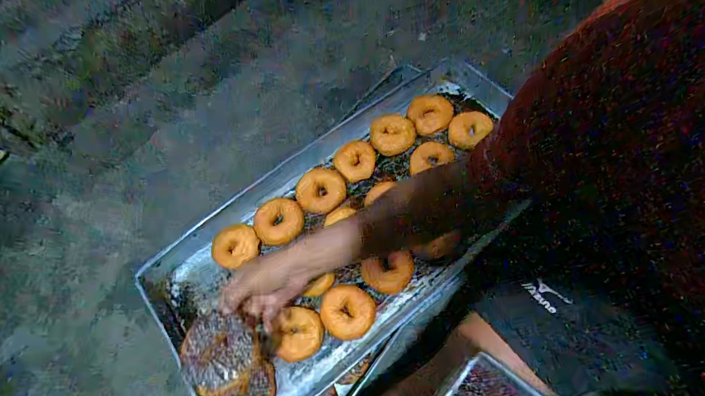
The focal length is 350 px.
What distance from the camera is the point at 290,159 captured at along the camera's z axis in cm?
73.6

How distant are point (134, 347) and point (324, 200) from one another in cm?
54.3

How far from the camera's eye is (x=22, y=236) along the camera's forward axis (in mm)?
697

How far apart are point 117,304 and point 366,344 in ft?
1.93

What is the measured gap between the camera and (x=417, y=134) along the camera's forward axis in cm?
79.0

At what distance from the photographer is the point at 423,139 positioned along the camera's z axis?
31.00 inches

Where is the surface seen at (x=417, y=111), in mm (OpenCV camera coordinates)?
(148, -198, 800)

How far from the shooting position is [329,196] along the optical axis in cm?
74.4

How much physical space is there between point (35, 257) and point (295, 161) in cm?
56.4

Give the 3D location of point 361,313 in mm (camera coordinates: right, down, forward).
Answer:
(16, 209, 638)

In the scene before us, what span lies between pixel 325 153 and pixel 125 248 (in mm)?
520

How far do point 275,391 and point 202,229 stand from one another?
333 mm

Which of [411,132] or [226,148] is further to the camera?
[411,132]

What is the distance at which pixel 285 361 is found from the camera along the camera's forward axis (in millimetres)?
611

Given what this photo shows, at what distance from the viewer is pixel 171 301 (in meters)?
0.69

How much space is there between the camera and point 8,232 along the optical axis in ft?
2.23

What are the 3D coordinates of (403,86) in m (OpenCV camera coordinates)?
(0.107, -0.235, 0.740)

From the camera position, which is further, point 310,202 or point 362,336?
point 310,202

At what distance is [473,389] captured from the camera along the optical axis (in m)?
0.35

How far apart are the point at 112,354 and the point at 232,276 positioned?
34.5cm

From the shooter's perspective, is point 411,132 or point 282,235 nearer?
point 282,235
